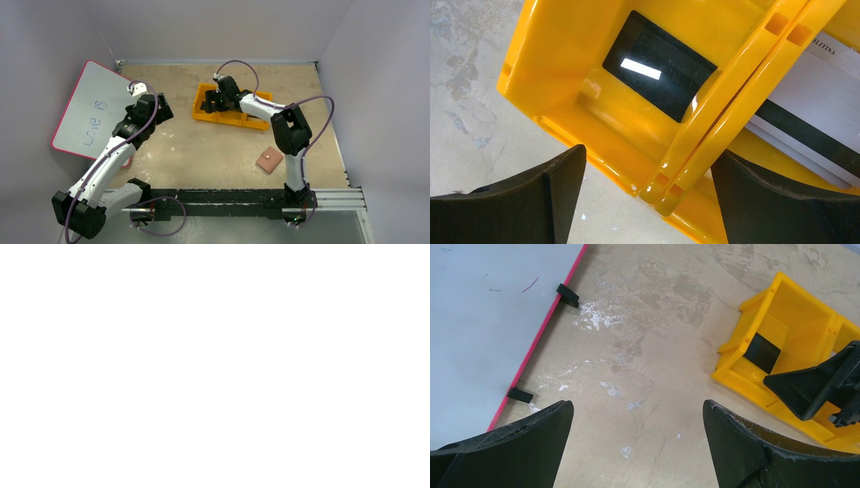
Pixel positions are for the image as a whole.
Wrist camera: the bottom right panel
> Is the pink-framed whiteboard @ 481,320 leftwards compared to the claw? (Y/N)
Y
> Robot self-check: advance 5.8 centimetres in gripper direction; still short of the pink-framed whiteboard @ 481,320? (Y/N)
Y
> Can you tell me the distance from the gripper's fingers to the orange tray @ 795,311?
~35.9 centimetres
